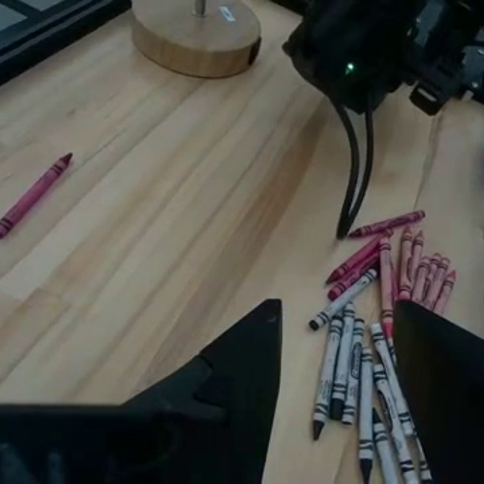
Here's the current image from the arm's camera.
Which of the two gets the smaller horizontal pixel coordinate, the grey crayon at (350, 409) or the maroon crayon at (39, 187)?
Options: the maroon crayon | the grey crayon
the maroon crayon

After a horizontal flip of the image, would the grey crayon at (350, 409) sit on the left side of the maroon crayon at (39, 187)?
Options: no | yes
yes

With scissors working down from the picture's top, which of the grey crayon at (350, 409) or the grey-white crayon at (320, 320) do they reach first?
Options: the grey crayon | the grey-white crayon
the grey-white crayon

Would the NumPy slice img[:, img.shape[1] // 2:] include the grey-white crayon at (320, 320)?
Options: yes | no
yes

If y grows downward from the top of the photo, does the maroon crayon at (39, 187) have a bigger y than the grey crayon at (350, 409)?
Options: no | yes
no

